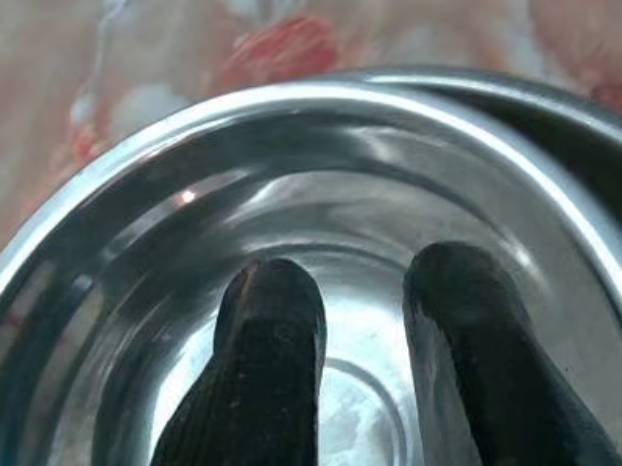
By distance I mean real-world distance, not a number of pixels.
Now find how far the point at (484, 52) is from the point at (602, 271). 11.2 cm
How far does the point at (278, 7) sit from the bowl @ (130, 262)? 12.7 cm
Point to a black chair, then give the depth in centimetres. There isn't a black chair in this view.
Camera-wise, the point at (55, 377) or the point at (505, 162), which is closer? the point at (505, 162)
